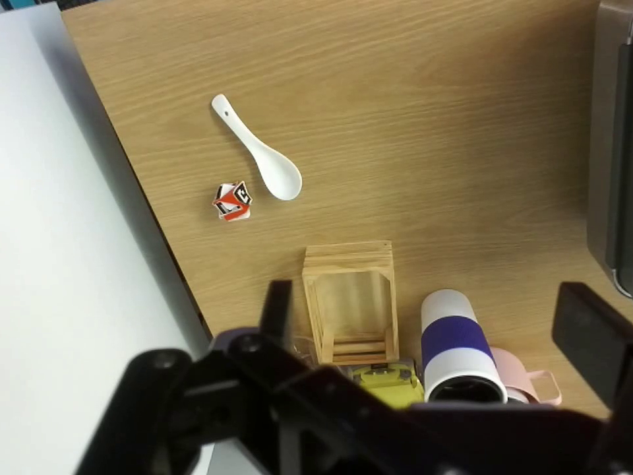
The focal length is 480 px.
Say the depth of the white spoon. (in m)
About 0.547 m.

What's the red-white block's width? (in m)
About 0.045 m.

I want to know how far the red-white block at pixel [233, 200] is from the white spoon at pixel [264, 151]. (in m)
About 0.070 m.

